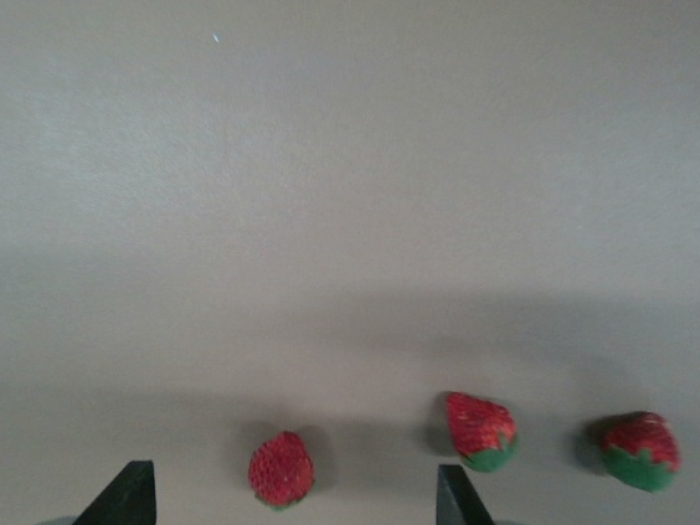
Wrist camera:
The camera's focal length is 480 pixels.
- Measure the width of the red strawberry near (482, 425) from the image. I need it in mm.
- I'd estimate 29 mm.
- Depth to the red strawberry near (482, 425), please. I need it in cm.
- The red strawberry near (482, 425) sits about 21.9 cm away.
